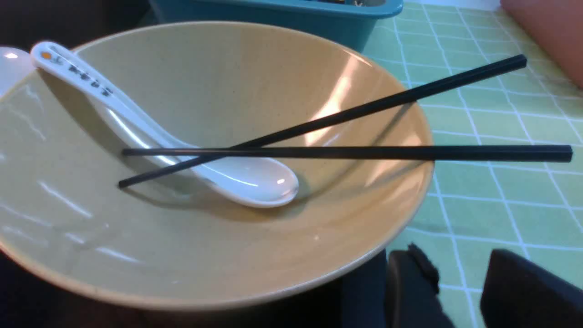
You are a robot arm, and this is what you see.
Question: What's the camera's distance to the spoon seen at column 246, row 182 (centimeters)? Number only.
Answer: 26.3

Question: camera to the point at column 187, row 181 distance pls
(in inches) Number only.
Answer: 10.7

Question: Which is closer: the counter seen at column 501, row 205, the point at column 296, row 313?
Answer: point at column 296, row 313

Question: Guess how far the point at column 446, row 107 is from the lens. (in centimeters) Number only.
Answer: 40.1

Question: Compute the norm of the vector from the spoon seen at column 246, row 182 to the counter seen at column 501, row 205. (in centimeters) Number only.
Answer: 19.2

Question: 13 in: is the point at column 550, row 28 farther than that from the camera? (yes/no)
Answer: yes

